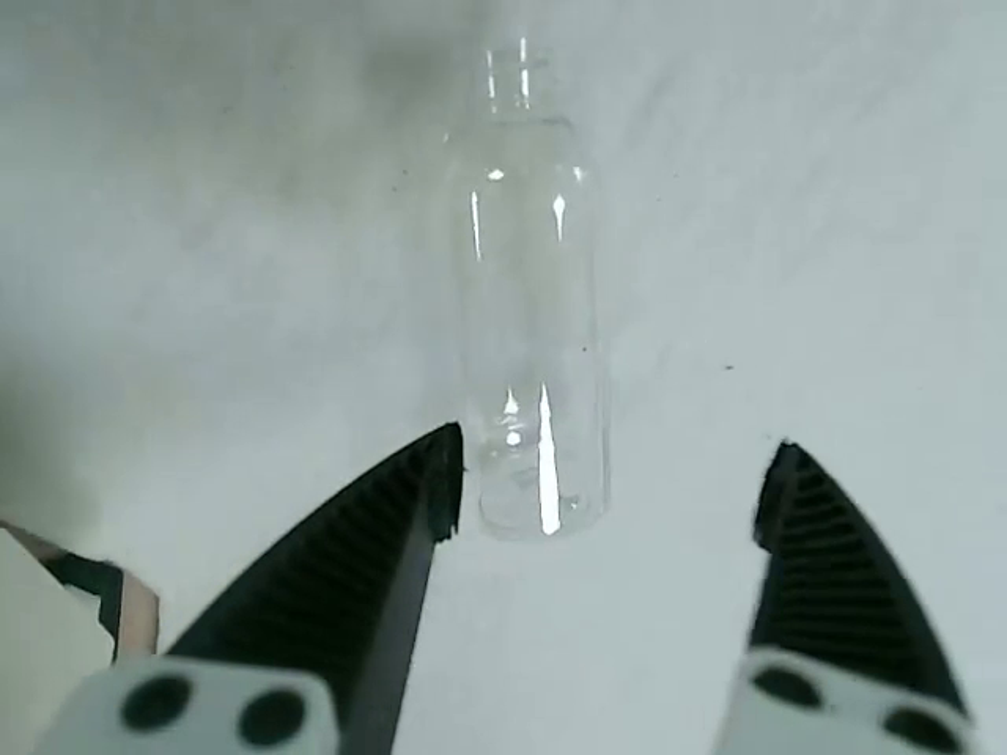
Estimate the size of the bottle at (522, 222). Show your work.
Actual size ≈ 14.1 cm
Endpoints: (511, 45), (543, 536)
Apparent size = sqrt((543 - 511)^2 + (536 - 45)^2) = 492 px
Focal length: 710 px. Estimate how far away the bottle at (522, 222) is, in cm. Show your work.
Distance from the camera = focal length * actual size / apparent size = 710 * 14.1 / 492 = 20.3 cm
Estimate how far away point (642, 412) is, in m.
0.222
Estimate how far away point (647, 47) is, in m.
0.191
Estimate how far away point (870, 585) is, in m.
0.093
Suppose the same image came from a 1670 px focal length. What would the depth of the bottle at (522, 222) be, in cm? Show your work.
Distance from the camera = focal length * actual size / apparent size = 1670 * 14.1 / 492 = 47.9 cm
